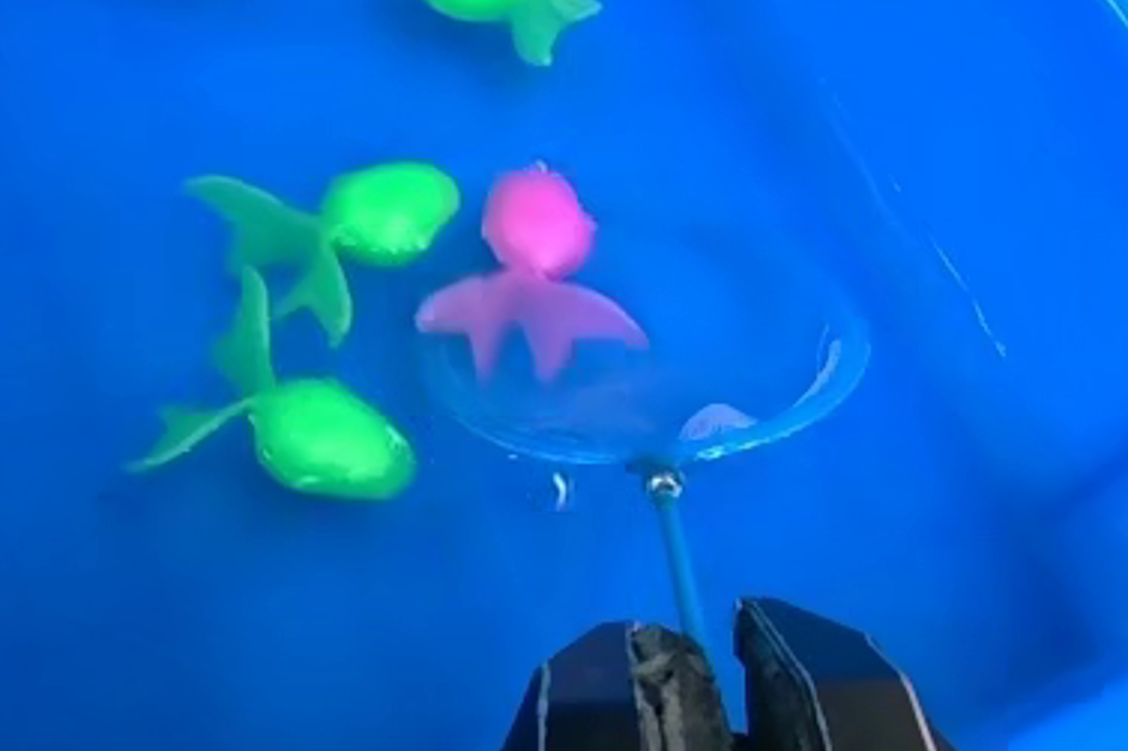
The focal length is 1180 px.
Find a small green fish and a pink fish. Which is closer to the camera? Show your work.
Small green fish: pixel (321, 441), depth ≈ 16.4 cm
Pink fish: pixel (537, 228), depth ≈ 19.2 cm
Compare the depths: 16.4 < 19.2
Answer: small green fish
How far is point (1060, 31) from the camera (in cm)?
18.9
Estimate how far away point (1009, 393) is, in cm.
21.1
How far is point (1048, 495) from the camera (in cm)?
20.9
